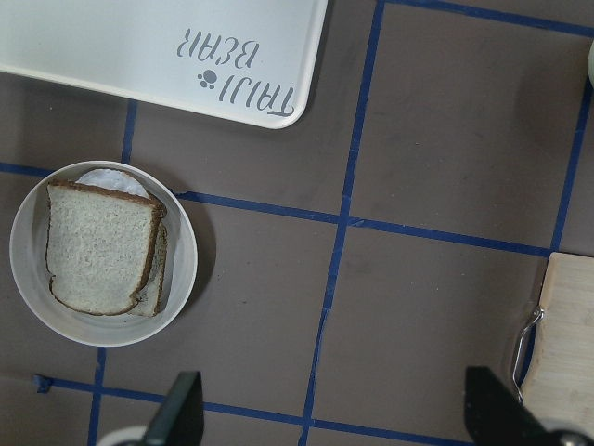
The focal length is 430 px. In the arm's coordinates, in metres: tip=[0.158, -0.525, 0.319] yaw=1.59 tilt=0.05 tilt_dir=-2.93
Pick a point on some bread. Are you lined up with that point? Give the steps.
Bread: at (102, 231)
Going straight down, the gripper lands at: (313, 261)
Error right in the picture ≈ -0.214 m
Error up in the picture ≈ 0.040 m
Picture right, in the arm's axes = (cos(yaw), sin(yaw)) = (cos(1.59), sin(1.59)) = (-0.019, 1.000)
Picture up, in the arm's axes = (-sin(yaw), cos(yaw)) = (-1.000, -0.019)
Move = error right · picture right + error up · picture up = -0.214 · (-0.019, 1.000) + 0.040 · (-1.000, -0.019) = (-0.036, -0.215) m
Goal = tip + move = (0.158, -0.525) + (-0.036, -0.215) = (0.122, -0.740) m
Length of the move = √((-0.036)² + (-0.215)²) = 0.218 m
Lined up (within 0.02 m)? 0.218 ≥ 0.02, so no
